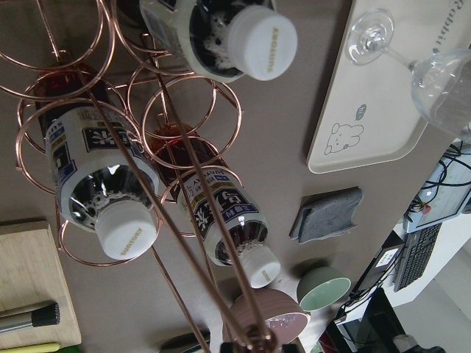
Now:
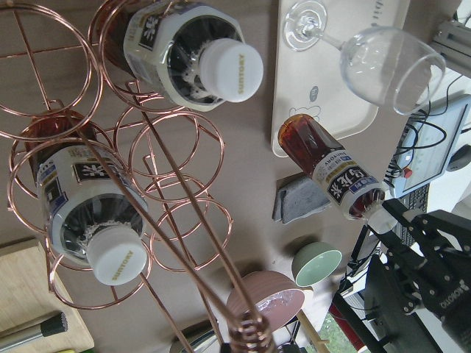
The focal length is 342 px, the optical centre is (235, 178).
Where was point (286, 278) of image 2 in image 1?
[291, 300]
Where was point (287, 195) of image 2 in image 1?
[311, 213]
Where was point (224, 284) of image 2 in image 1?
[228, 296]
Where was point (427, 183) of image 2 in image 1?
[440, 222]
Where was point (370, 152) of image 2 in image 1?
[399, 182]
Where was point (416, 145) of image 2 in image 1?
[443, 181]
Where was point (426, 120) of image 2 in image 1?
[456, 157]
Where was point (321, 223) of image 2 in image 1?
[335, 248]
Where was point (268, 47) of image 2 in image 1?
[328, 55]
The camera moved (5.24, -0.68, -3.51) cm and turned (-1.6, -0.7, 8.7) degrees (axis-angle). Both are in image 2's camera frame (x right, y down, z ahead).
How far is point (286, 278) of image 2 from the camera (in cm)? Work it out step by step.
Match in image 1: (291, 300)
Lens distortion: small
Without the rotation = (291, 300) rotated by (1.6, 0.7, -8.7) degrees = (312, 280)
Disparity in x = 312 - 286 = 26 px
Pixels from centre = 312 - 235 = 77 px
Depth = (focal length * move right - pixels from centre * move ahead) / disparity = (342 * 5.24 - 77 * (-3.51)) / 26 = (1792.08 - (-270.27)) / 26 = 2062.35 / 26 = 79.3 cm
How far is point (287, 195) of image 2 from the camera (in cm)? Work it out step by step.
Match in image 1: (311, 213)
Lens distortion: small
Without the rotation = (311, 213) rotated by (1.6, 0.7, -8.7) degrees = (319, 191)
Disparity in x = 319 - 287 = 32 px
Pixels from centre = 319 - 235 = 84 px
Depth = (focal length * move right - pixels from centre * move ahead) / disparity = (342 * 5.24 - 84 * (-3.51)) / 32 = (1792.08 - (-294.84)) / 32 = 2086.92 / 32 = 65.2 cm
